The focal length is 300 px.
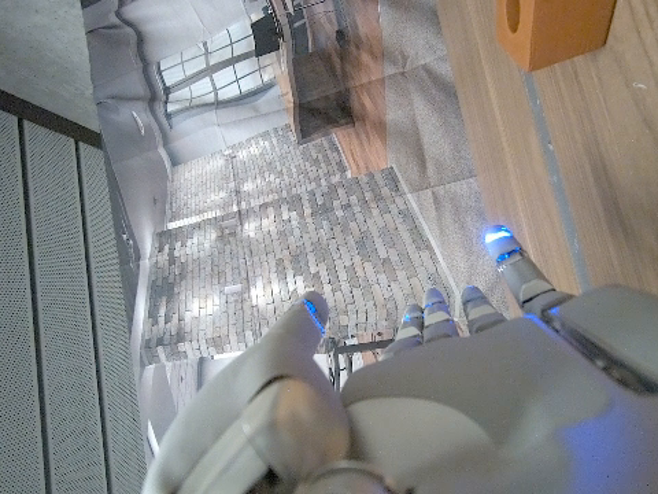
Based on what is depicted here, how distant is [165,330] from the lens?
72.9 centimetres

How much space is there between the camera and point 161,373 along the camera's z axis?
72.6 centimetres

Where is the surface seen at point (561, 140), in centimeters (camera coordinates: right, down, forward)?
(16.9, -7.1, 20.9)

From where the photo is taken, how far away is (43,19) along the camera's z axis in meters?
1.094

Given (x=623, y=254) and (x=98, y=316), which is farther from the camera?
(x=98, y=316)

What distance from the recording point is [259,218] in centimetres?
66.3

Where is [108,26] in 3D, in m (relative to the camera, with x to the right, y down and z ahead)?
(-0.539, -0.498, 0.836)

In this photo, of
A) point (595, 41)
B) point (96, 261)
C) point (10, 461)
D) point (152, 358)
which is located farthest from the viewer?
point (96, 261)

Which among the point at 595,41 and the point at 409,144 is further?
the point at 409,144

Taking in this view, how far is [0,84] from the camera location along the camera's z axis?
4.227 feet

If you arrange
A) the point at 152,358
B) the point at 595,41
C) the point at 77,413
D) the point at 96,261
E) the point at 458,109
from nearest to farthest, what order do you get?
the point at 595,41
the point at 458,109
the point at 152,358
the point at 77,413
the point at 96,261

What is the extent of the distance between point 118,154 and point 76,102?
906 mm

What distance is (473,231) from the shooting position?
50.9 centimetres

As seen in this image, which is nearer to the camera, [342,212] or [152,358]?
[342,212]

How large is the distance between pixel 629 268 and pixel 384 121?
0.484 meters

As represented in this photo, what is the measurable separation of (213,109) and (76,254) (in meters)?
1.107

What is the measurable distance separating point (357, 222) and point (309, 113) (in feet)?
0.751

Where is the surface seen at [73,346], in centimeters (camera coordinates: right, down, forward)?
(-100.5, 36.7, 129.5)

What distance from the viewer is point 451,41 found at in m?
0.484

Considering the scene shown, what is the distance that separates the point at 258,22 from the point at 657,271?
77.4 centimetres

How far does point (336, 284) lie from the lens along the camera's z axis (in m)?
0.599

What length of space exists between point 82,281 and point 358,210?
4.502 ft

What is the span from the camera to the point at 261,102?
0.678m
